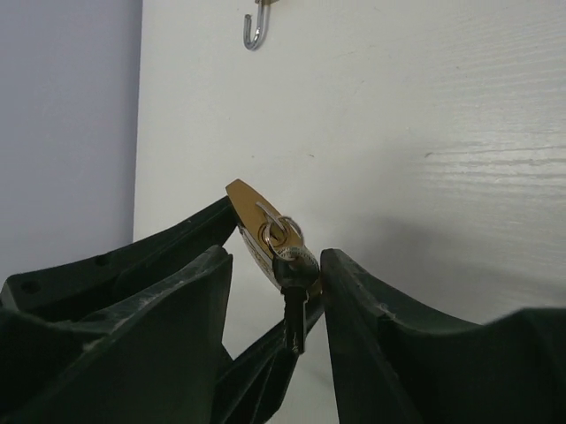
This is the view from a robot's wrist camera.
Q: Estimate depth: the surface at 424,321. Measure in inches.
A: 2.7 inches
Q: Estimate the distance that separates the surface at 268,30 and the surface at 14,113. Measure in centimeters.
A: 50.8 centimeters
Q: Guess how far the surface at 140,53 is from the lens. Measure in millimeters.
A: 707 millimeters
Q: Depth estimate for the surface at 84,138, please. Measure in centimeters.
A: 66.5 centimeters
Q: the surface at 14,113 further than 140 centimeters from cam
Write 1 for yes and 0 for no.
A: 0
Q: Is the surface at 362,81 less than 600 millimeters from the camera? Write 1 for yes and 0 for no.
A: 1
